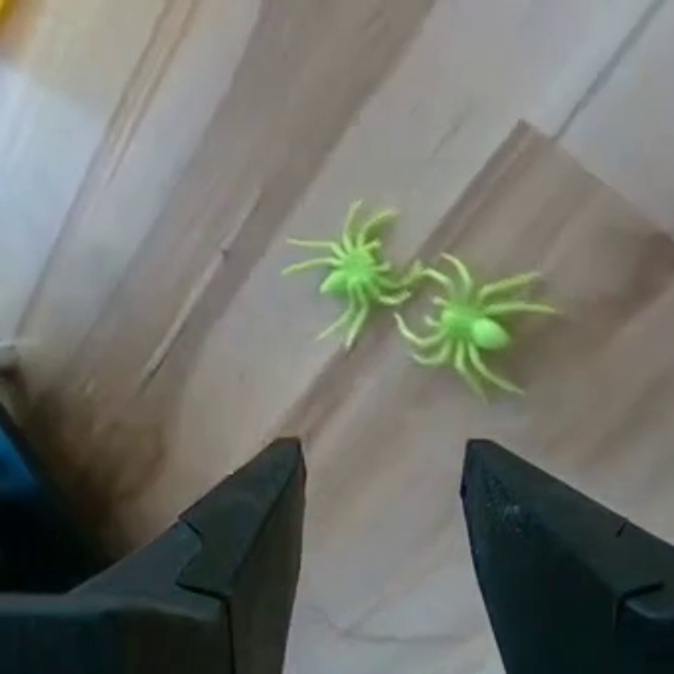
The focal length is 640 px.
**Question:** Relative to my gripper, is the yellow-green spider at (x=471, y=333) on the left or the right?
**Answer:** right

**Question:** If we only count the gripper's forward direction, how far is the yellow-green spider at (x=471, y=333) from the fingertips? Round it.
**Answer:** 4 cm

